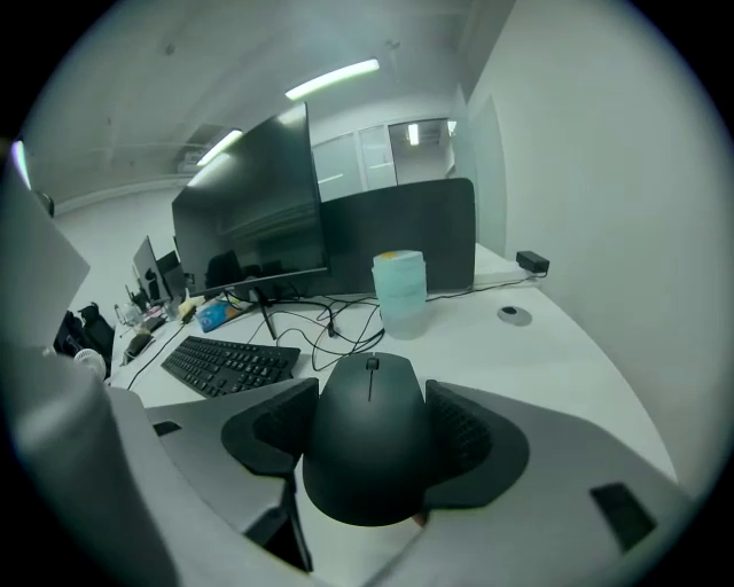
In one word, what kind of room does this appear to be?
Office
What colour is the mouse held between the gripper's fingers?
The mouse is black.
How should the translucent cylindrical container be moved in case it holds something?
Keep it upright and grip gently
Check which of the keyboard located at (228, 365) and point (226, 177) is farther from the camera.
point (226, 177)
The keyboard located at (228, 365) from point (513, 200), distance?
around 247.6cm
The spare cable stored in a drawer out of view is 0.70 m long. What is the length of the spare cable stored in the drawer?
0.70 m
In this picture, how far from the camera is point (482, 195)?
around 184.4cm
